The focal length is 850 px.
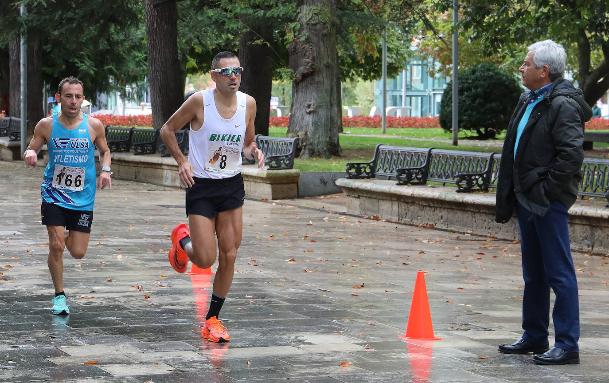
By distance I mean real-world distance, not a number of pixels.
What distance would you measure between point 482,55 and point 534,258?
49.8ft

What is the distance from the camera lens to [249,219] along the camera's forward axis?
507 inches

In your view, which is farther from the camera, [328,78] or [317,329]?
[328,78]

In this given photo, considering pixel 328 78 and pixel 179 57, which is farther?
pixel 179 57

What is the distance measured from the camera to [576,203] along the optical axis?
1045 centimetres

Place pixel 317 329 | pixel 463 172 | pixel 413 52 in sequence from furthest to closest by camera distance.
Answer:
pixel 413 52 > pixel 463 172 > pixel 317 329

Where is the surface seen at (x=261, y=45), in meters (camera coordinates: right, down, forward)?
(-1.09, -3.71, 21.70)

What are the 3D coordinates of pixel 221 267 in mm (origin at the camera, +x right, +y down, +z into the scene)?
(-528, 484, 5426)

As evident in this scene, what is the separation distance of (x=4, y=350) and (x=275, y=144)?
40.0ft

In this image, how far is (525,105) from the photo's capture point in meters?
5.31

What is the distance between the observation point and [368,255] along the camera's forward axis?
9.61 m

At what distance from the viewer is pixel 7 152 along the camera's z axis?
2525cm

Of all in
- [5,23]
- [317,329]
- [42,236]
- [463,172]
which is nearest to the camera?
[317,329]

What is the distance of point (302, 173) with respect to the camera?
1617cm

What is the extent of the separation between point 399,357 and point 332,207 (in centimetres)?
980

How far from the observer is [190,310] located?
627 cm

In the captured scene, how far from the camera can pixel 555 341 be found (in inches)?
204

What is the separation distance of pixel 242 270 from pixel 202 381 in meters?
3.93

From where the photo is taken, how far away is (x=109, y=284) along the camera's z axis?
7242mm

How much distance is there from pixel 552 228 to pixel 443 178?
26.3 feet

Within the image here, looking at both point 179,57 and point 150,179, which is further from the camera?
point 179,57

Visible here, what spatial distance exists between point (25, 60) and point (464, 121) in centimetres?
1331

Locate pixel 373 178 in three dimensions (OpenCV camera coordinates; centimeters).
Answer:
(117, -22, 1430)
